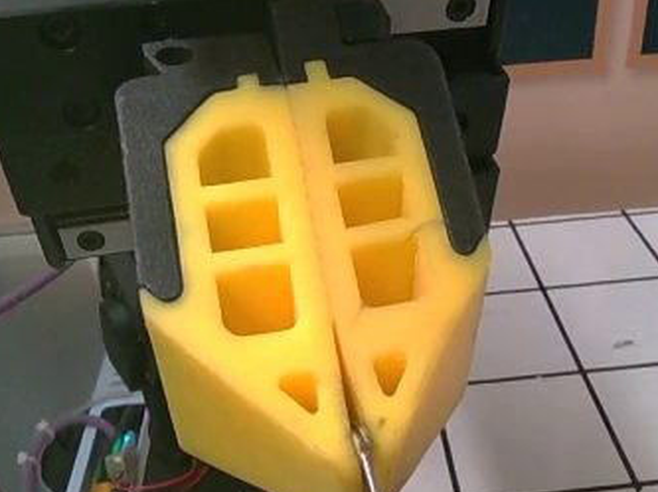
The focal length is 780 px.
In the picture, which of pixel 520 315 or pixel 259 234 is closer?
pixel 259 234

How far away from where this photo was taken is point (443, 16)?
0.16 meters

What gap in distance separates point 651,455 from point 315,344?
39.6cm

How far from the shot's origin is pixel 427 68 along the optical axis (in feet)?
0.43

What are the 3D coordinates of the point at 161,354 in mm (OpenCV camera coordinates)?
(-23, 15, 109)

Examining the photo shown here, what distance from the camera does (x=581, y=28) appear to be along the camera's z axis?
2.233ft

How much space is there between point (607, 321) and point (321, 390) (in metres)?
0.49

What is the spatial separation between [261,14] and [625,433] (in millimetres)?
397

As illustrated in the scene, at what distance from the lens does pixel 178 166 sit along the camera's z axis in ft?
0.39

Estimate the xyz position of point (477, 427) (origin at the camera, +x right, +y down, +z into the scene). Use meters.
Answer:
(0.091, 0.111, 0.467)

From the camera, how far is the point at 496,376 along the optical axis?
0.51 m

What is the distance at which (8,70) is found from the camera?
134mm

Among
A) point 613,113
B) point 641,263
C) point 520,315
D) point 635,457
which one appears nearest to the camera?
point 635,457

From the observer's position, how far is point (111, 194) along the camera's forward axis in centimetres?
15.7

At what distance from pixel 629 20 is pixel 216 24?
62.6cm

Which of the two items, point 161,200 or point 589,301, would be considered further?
point 589,301

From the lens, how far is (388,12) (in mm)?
153

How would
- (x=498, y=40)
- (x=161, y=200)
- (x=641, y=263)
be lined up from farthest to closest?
(x=641, y=263), (x=498, y=40), (x=161, y=200)

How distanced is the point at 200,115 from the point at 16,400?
18.30 inches

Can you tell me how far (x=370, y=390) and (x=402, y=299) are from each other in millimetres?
20

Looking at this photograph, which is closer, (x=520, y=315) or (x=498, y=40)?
(x=498, y=40)

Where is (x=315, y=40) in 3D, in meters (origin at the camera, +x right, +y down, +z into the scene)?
(-0.002, -0.033, 0.132)

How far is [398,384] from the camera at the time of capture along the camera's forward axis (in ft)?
0.34
